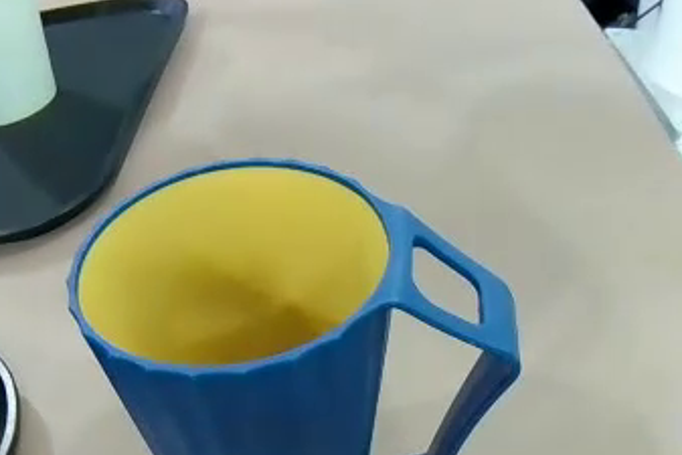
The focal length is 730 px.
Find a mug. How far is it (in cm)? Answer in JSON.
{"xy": [243, 379], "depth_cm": 14.6}
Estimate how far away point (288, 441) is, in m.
0.17
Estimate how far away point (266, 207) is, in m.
0.20
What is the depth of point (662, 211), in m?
0.35
